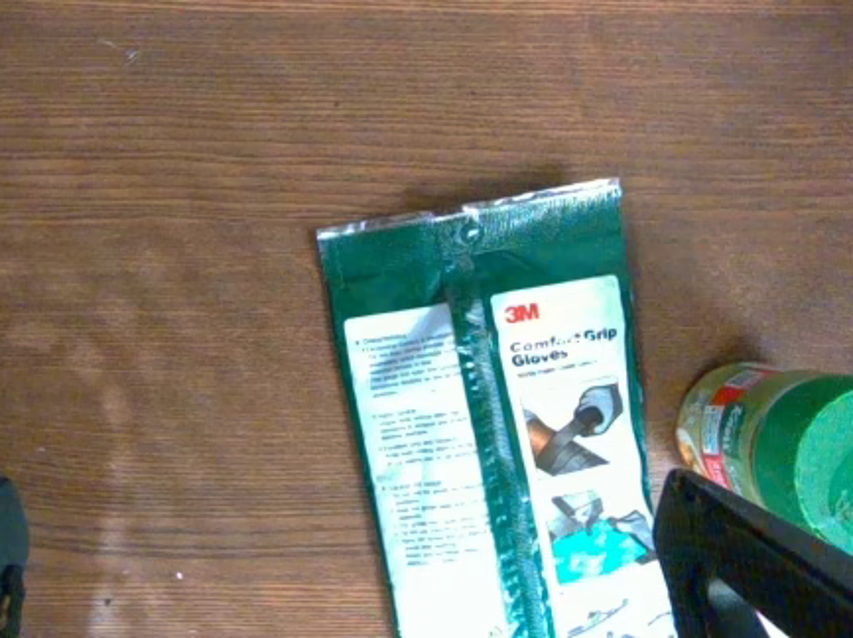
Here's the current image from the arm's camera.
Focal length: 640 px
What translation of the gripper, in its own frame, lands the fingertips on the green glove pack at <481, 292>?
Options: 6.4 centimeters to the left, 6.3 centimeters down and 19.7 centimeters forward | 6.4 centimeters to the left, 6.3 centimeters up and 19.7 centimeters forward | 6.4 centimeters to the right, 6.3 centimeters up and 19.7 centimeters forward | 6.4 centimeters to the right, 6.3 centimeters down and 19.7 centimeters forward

6.4 centimeters to the right, 6.3 centimeters down and 19.7 centimeters forward

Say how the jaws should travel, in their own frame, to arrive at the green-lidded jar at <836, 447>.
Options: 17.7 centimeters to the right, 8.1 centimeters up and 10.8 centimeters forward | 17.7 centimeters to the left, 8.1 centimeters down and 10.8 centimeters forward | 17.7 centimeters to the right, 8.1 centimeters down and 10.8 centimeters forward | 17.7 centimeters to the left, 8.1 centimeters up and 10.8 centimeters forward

17.7 centimeters to the right, 8.1 centimeters down and 10.8 centimeters forward

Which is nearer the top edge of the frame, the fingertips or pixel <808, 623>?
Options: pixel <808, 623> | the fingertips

the fingertips

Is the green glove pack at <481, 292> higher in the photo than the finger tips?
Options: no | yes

yes

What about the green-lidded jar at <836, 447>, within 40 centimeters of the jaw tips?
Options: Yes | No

Yes

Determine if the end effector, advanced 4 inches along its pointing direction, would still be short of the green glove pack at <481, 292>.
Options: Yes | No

Yes

